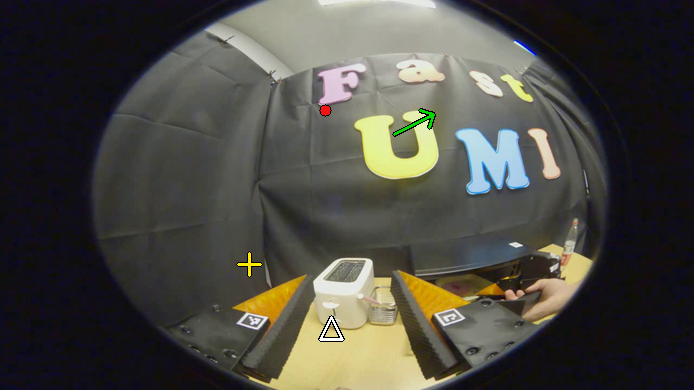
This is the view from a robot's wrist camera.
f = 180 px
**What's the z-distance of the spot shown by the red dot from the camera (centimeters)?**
77.4 centimetres.

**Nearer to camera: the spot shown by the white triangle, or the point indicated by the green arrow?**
The spot shown by the white triangle.

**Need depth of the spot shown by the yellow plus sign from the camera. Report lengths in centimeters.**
61.0 centimetres.

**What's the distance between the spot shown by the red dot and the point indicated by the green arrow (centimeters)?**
52.8 centimetres.

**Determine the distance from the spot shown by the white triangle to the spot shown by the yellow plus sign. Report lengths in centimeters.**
46.4 centimetres.

